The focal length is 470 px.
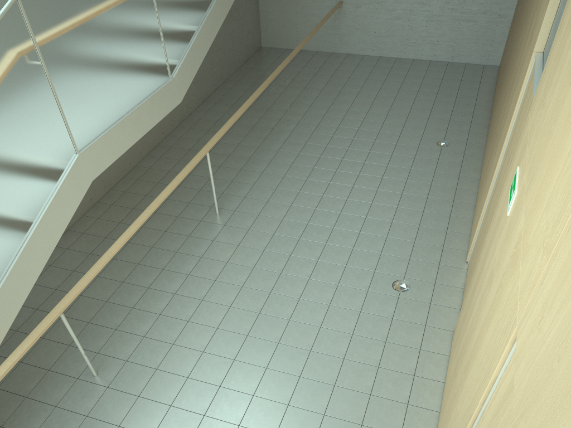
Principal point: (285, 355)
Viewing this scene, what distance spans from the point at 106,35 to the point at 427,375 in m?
3.81

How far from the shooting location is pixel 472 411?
93.8 inches

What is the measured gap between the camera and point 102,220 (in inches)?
235

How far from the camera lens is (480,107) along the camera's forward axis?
7628mm

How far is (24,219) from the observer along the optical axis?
336 cm

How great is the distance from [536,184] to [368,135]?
562cm

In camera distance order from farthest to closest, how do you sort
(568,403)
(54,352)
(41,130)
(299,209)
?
(299,209) → (54,352) → (41,130) → (568,403)

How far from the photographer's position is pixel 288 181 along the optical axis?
6.41m

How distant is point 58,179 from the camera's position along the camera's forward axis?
3570 millimetres

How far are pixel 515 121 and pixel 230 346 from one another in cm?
314

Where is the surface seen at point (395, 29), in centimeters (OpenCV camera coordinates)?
(204, -609, 883)

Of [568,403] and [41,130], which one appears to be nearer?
[568,403]

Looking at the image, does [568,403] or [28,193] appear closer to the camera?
[568,403]

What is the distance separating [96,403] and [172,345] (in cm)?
87

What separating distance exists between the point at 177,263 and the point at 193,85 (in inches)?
163

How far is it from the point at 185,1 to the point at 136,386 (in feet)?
12.1

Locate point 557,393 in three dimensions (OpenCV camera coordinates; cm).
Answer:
(67, 9, 117)

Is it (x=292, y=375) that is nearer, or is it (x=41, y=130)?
(x=41, y=130)

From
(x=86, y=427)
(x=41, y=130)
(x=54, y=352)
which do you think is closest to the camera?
(x=41, y=130)

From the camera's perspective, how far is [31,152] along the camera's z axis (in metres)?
3.29

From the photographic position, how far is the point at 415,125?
7323 mm

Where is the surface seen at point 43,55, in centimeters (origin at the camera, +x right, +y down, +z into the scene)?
(-163, -203, 320)

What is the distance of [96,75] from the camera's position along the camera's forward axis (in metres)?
3.69
